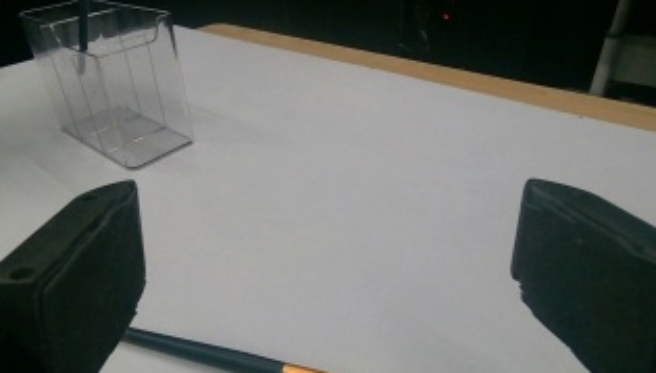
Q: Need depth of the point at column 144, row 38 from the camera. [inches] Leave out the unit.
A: 12.8
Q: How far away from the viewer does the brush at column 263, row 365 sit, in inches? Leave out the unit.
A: 7.2
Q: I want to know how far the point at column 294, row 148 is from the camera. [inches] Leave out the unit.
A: 13.6
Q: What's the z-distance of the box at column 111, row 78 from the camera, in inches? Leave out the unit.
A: 11.2
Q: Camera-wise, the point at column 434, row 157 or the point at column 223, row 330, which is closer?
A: point at column 223, row 330
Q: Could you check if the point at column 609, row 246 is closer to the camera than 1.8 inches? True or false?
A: false
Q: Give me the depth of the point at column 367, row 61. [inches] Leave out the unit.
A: 21.8
